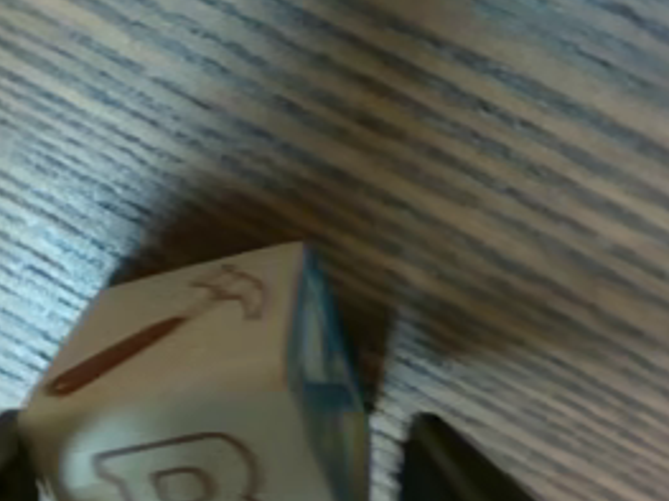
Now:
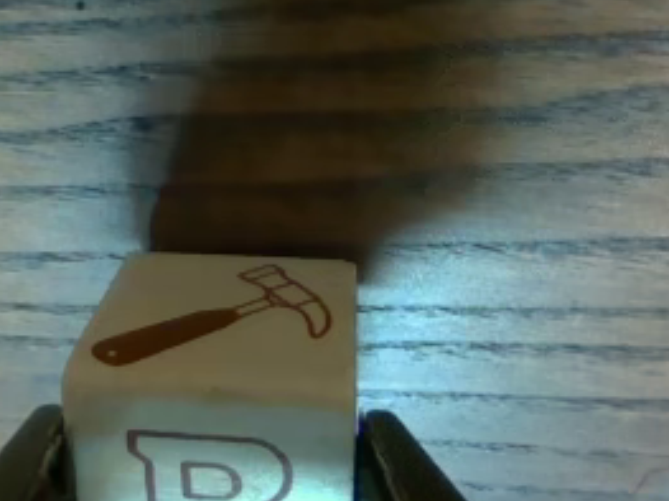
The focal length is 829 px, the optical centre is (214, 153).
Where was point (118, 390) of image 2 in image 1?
moved
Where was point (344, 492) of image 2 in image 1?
moved
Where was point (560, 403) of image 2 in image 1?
out of view
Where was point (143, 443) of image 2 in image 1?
moved
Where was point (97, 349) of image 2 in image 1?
on the gripper
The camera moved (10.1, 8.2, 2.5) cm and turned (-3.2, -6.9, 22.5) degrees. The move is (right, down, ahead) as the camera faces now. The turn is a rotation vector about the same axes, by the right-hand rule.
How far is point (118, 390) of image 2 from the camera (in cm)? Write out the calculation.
Same point in image 1: it moved, so can't triangulate
Estimated depth ≈ 8.4 cm
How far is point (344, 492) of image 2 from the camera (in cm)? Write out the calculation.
Same point in image 1: it moved, so can't triangulate
Estimated depth ≈ 8.4 cm
